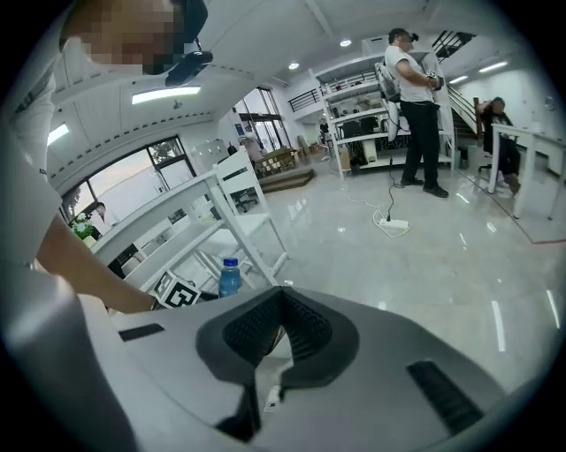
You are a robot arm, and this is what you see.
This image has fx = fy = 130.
**Given 0.85 meters, is the spot at pixel (342,232) nearer the camera than that?**
no

**How long would a straight line from the spot at pixel (342,232) to the spot at pixel (304,210) be? A rough figure will do.**
about 0.7 meters

**distance camera the spot at pixel (349,177)
A rough figure will do.**
about 2.2 meters

**Compute the depth of the spot at pixel (218,154) in camera coordinates. A rough figure will do.**
about 3.2 meters

**Find the depth of the spot at pixel (395,213). A rough figure will do.**
about 1.0 meters

**Is the spot at pixel (203,154) more distant from the camera than 5.7 meters?**
no

